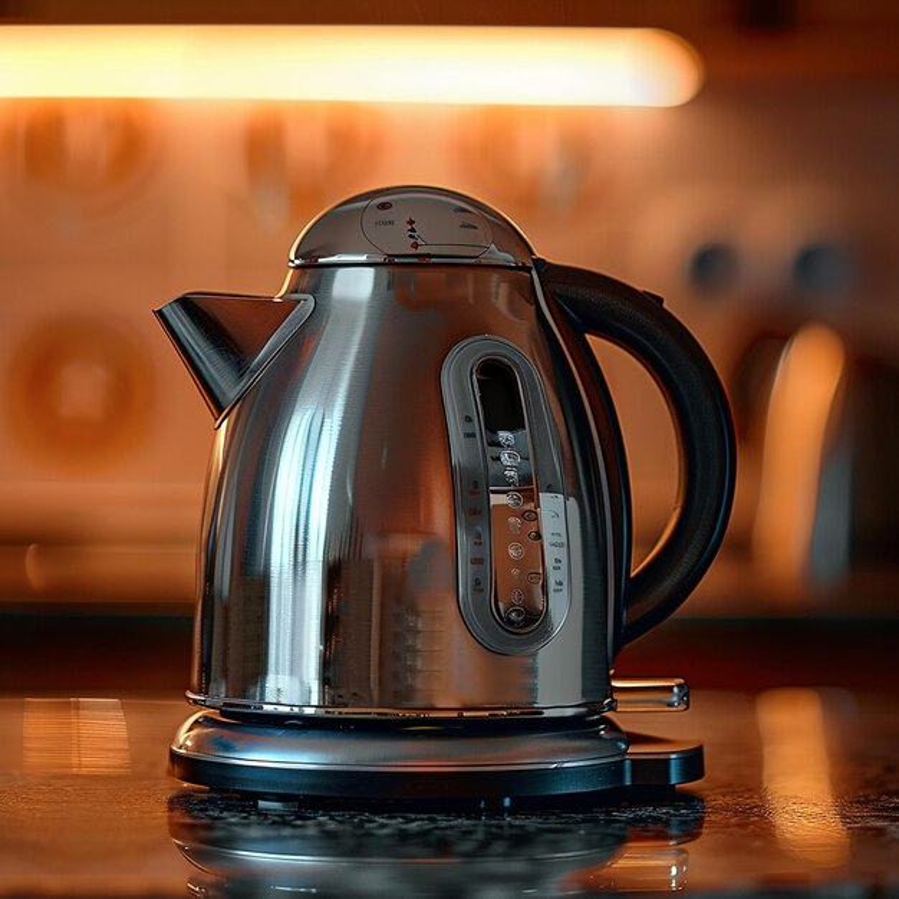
Could you estimate how far the black kettle handle is from the camera, in mm?
1029 millimetres.
What depth would a depth sensor at the camera report for the electric kettle, in mm?
953 millimetres.
Need depth of the kettle base from the camera. Report lengths in mm.
934 millimetres.
Distance of the kettle lid from the lens, in mm?
1001 millimetres.
Roughly how far is the kettle base at <424, 758> from the kettle lid at <411, 230> in the actual scene, in mm?
217 millimetres.
